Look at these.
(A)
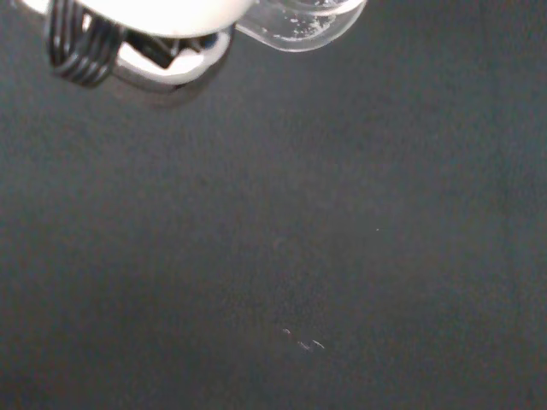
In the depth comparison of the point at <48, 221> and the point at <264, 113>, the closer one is the point at <48, 221>.
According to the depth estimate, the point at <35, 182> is 0.240 metres from the camera.
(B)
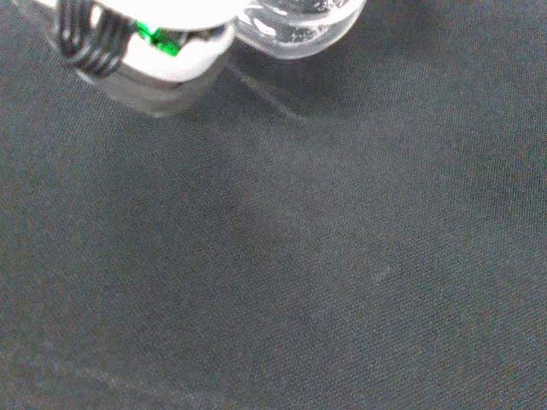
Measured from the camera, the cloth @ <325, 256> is 0.131 metres away.
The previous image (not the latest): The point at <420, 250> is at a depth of 0.255 metres.
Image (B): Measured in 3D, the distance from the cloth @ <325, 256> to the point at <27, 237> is 0.071 metres.
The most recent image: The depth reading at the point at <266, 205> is 0.133 metres.
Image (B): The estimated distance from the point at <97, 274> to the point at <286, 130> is 0.061 metres.
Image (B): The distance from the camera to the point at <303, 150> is 0.140 metres.
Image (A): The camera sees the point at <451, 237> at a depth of 0.261 metres.
